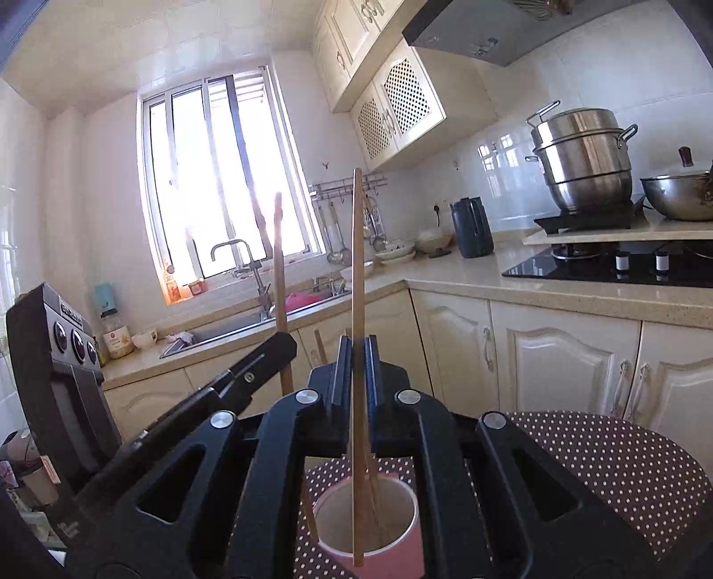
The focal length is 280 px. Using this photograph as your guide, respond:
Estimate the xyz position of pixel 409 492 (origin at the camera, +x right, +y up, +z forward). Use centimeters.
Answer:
(3.8, -15.7, 15.0)

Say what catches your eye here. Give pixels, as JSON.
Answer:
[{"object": "cup", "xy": [411, 540]}]

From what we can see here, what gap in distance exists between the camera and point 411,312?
3.338ft

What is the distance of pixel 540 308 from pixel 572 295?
0.098 metres

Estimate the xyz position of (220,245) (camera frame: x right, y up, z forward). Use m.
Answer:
(-0.620, 0.135, 1.129)

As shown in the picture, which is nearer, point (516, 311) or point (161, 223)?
point (516, 311)

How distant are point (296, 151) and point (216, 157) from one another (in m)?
0.487

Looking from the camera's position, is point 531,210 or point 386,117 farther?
point 386,117

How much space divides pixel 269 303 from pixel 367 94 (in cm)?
119.5

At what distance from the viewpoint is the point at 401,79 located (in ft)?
3.148

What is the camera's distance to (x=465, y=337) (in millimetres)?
777

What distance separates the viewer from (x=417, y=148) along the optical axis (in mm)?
1204

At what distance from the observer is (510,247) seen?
0.953 metres

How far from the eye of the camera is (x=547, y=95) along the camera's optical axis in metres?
0.669

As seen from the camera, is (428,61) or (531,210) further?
(531,210)

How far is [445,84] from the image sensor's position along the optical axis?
0.835 meters

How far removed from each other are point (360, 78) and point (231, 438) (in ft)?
4.870

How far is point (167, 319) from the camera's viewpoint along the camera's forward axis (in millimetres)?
1182
